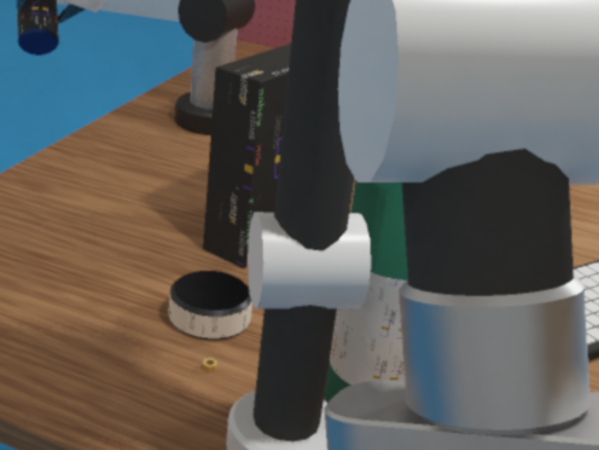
In three-dimensional space, how far apart are the spot at pixel [191, 188] and the can at [37, 24]? Reply in plain English.
They're about 44.2 cm apart.
farther from camera: the spot at pixel [561, 224] or the can at [37, 24]? Reply in plain English.
I think the can at [37, 24].
Depth reading at the spot at pixel [244, 163]? Reply in plain English.
About 102.8 cm from the camera.
Given the spot at pixel [316, 148] and the spot at pixel [171, 346], return the one farther from the camera. Reply in plain English.
The spot at pixel [171, 346] is farther.
Does the spot at pixel [191, 188] or the spot at pixel [229, 319] sit farther from the camera? Reply in plain English.
I'd go with the spot at pixel [191, 188].
So how far away from us is the spot at pixel [354, 358] in this picture? Reply in plain English.
The depth is 83.4 cm.
How far is the spot at pixel [316, 148] away from the spot at pixel [354, 358]? Reply in plain English.
~24.3 cm
